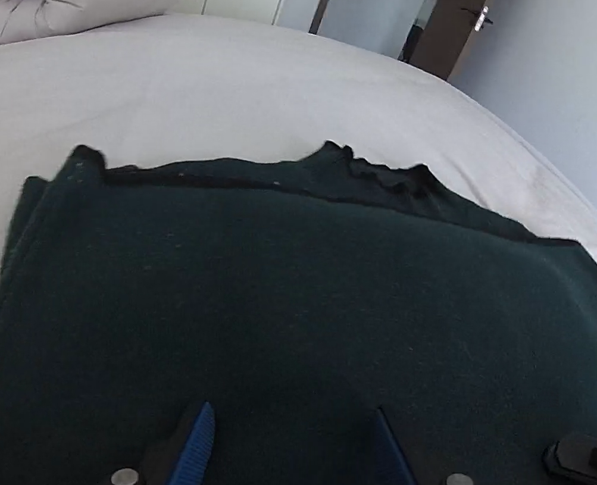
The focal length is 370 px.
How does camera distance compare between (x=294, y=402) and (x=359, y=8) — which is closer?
(x=294, y=402)

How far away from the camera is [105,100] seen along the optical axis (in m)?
0.298

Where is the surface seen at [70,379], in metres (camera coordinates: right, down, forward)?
(-0.071, 0.039, 0.092)

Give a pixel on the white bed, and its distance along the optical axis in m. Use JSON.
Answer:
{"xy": [229, 77], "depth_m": 0.434}

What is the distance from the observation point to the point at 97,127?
0.814 ft

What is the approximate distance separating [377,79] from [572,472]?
744mm

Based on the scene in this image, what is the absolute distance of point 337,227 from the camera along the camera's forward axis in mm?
180

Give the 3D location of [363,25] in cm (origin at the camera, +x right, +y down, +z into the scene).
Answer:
(59.7, -204.8, 295.5)

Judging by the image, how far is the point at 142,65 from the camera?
1.369ft

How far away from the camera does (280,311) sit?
133 mm

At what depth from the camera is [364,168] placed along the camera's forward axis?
10.38 inches

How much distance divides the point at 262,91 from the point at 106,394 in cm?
38.7

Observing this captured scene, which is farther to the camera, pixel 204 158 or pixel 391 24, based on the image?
pixel 391 24

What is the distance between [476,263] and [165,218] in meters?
0.168

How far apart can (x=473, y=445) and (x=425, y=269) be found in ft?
0.293

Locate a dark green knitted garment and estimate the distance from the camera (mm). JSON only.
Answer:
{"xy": [289, 320], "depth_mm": 132}

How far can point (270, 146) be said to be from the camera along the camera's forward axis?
11.25 inches

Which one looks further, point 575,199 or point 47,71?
point 575,199

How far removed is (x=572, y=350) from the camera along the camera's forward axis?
17.1 centimetres
